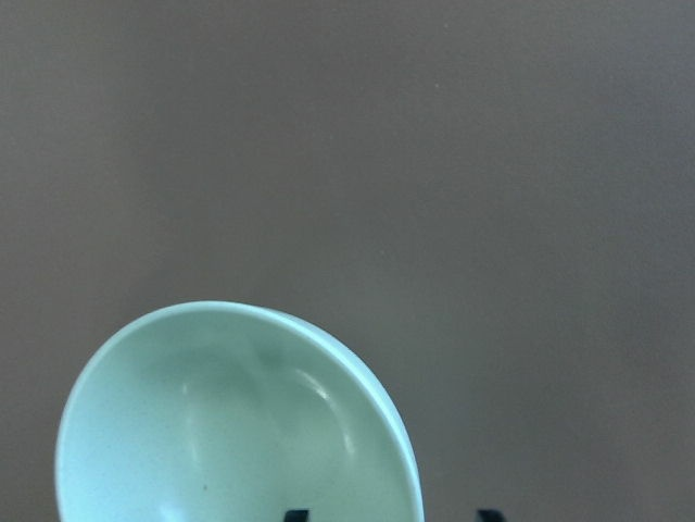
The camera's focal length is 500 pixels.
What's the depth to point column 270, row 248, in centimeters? 21.6 centimeters
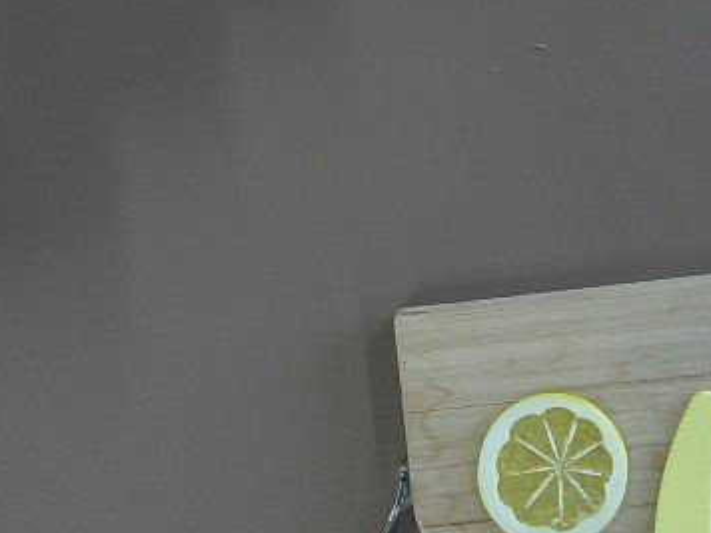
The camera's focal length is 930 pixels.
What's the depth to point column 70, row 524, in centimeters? 39.8 centimeters
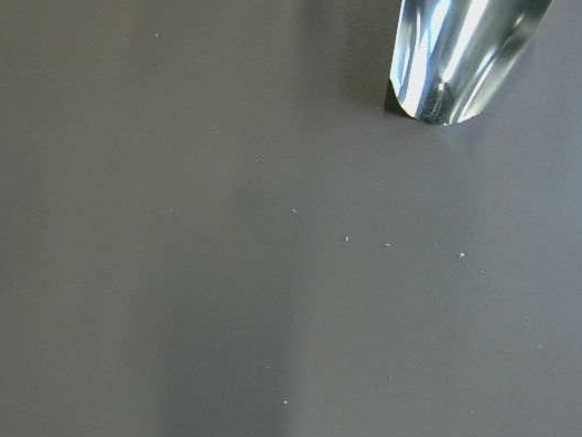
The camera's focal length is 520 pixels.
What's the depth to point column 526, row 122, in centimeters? 36.7 centimeters
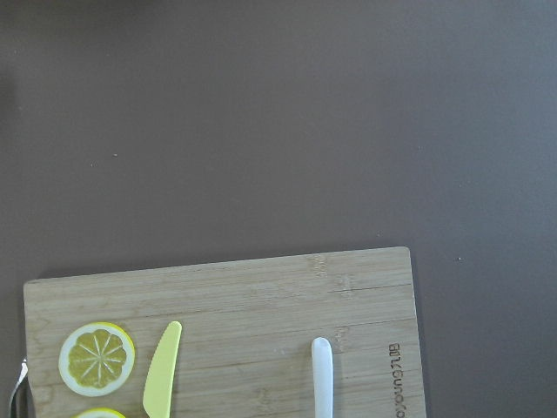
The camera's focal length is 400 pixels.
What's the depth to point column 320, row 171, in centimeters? 37.9 centimeters
